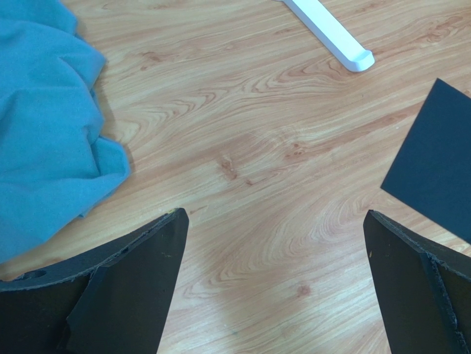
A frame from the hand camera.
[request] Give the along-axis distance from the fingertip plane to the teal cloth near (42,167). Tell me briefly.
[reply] Approx. 128 mm.
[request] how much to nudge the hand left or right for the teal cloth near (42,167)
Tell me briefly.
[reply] About 234 mm to the left.
